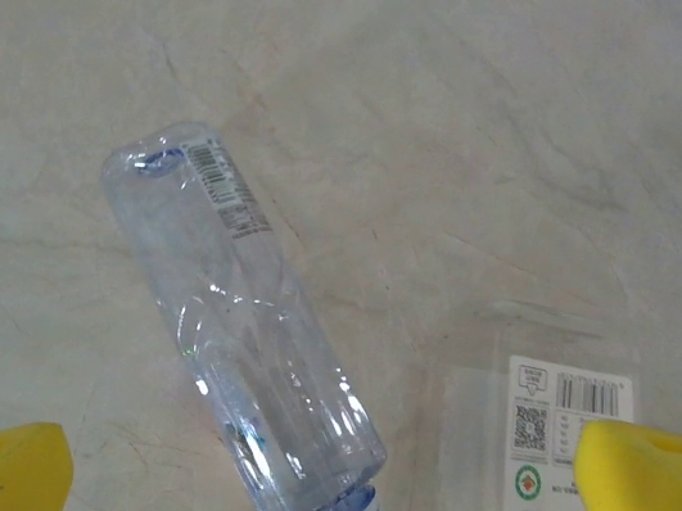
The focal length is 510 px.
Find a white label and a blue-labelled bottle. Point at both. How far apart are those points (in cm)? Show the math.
White label: at (229, 193), depth ~ 19.1 cm
Blue-labelled bottle: at (306, 448), depth ~ 18.3 cm
Difference across the image ~ 9.8 cm
Depth difference = 19.1 - 18.3 = 0.8 cm
Total distance = sqrt(difference across the image**2 + depth difference**2) = sqrt(9.8**2 + 0.8**2) = 9.8 cm
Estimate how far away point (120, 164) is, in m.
0.201
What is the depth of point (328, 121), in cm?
27.2
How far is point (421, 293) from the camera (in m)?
0.258
